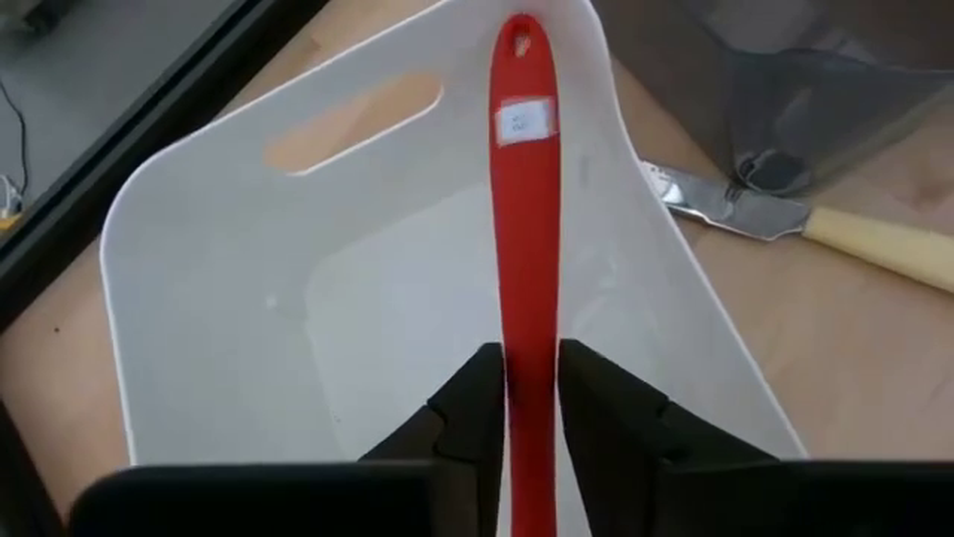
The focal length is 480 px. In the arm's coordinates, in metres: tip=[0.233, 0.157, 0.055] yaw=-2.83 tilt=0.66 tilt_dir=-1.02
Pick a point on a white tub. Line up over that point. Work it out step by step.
White tub: pixel (224, 284)
Where the gripper would land: (525, 357)
Gap right in the image ≈ -0.115 m
Gap up in the image ≈ 0.034 m
Image right, in the arm's axes = (cos(yaw), sin(yaw)) = (cos(-2.83), sin(-2.83)) = (-0.952, -0.307)
Image up, in the arm's axes = (-sin(yaw), cos(yaw)) = (0.307, -0.952)
Move = gap right × image right + gap up × image up = -0.115 × (-0.952, -0.307) + 0.034 × (0.307, -0.952) = (0.120, 0.003) m
New position = tip + move = (0.233, 0.157) + (0.120, 0.003) = (0.353, 0.160) m
Length of the move = √(0.120² + 0.003²) = 0.120 m
Lined up to begin with (within 0.02 m)? 0.120 ≥ 0.02, so no
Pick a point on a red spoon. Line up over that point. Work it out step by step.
Red spoon: pixel (520, 224)
Where the gripper would land: (525, 357)
Gap right in the image ≈ 0.002 m
Gap up in the image ≈ 0.022 m
Image right, in the arm's axes = (cos(yaw), sin(yaw)) = (cos(-2.83), sin(-2.83)) = (-0.952, -0.307)
Image up, in the arm's axes = (-sin(yaw), cos(yaw)) = (0.307, -0.952)
Move = gap right × image right + gap up × image up = 0.002 × (-0.952, -0.307) + 0.022 × (0.307, -0.952) = (0.005, -0.022) m
New position = tip + move = (0.233, 0.157) + (0.005, -0.022) = (0.238, 0.135) m
Length of the move = √(0.005² + (-0.022)²) = 0.023 m
Lined up to begin with (within 0.02 m)? 0.023 ≥ 0.02, so no
